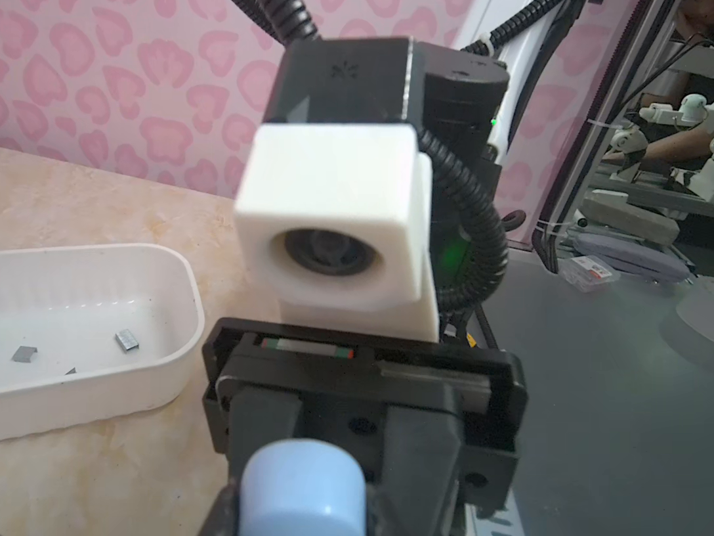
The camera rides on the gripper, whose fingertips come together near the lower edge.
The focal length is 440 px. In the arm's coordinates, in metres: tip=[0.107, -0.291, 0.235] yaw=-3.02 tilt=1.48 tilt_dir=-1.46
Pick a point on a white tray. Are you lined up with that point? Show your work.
White tray: pixel (12, 411)
Where the gripper would land, going straight down: (295, 513)
Error right in the picture ≈ -0.174 m
Error up in the picture ≈ 0.162 m
Picture right, in the arm's axes = (cos(yaw), sin(yaw)) = (cos(-3.02), sin(-3.02)) = (-0.993, -0.121)
Picture up, in the arm's axes = (-sin(yaw), cos(yaw)) = (0.121, -0.993)
Move = error right × picture right + error up × picture up = -0.174 × (-0.993, -0.121) + 0.162 × (0.121, -0.993) = (0.192, -0.140) m
Target = tip + move = (0.107, -0.291) + (0.192, -0.140) = (0.299, -0.431) m
Distance to move = √(0.192² + (-0.140)²) = 0.238 m
Lined up (within 0.02 m)? 0.238 ≥ 0.02, so no
